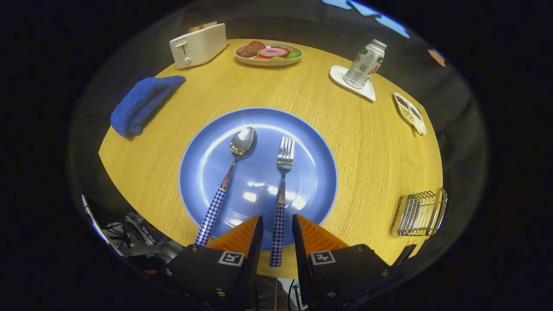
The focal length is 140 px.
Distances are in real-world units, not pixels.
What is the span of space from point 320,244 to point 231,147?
0.159m

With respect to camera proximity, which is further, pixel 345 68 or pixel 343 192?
pixel 345 68

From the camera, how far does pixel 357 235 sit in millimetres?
172

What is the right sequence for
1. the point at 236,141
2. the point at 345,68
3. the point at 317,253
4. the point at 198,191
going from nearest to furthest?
1. the point at 317,253
2. the point at 198,191
3. the point at 236,141
4. the point at 345,68

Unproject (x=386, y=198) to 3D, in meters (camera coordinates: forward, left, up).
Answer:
(0.198, -0.198, -0.079)

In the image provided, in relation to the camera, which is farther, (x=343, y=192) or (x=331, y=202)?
(x=343, y=192)

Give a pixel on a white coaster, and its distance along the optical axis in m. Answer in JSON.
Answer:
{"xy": [341, 80], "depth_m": 0.293}

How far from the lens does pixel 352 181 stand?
202mm

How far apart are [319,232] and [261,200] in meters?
0.087

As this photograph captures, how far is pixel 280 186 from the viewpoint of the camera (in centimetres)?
17.7

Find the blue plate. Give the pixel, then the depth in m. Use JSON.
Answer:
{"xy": [216, 143], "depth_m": 0.181}

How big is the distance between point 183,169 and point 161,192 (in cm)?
7.4

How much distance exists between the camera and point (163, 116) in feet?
0.643

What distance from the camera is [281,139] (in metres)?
0.200

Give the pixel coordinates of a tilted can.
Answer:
(364,65)

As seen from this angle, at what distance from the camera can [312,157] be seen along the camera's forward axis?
0.194 meters

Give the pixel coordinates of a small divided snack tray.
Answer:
(410,113)

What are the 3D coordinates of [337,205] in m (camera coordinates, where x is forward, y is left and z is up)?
(0.186, -0.084, -0.075)

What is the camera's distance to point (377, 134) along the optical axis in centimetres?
24.5

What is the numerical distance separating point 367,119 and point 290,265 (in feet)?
1.128

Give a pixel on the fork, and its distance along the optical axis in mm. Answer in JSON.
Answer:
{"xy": [281, 194], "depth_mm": 166}

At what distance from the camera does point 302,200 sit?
17.3 centimetres
